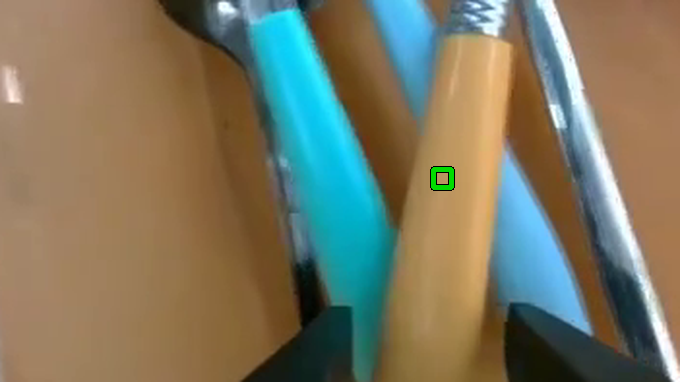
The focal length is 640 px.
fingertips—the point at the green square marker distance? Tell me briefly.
0.028m, roughly.

